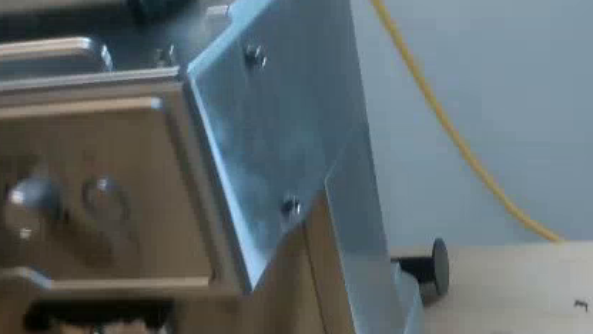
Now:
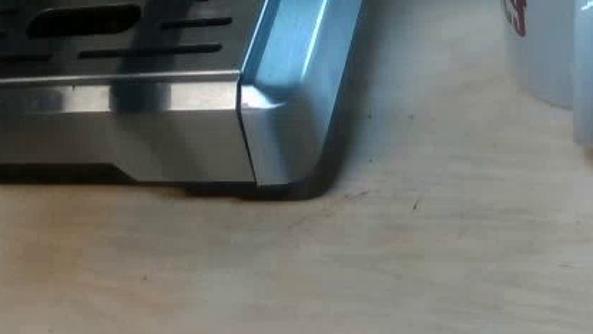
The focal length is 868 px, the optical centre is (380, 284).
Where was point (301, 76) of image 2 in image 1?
out of view
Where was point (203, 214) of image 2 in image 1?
out of view
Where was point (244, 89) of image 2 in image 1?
out of view
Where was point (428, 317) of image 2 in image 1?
out of view
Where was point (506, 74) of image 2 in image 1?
out of view
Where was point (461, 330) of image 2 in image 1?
out of view
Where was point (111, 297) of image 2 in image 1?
out of view
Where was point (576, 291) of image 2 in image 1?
out of view
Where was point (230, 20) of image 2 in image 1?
out of view
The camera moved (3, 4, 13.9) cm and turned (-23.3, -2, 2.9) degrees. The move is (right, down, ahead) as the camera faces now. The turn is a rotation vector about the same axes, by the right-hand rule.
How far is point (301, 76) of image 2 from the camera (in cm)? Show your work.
Match in image 1: out of view, so can't triangulate
Depth by eye: about 34.5 cm
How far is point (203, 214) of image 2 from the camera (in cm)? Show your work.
Match in image 1: out of view, so can't triangulate
Depth by eye: about 38.5 cm
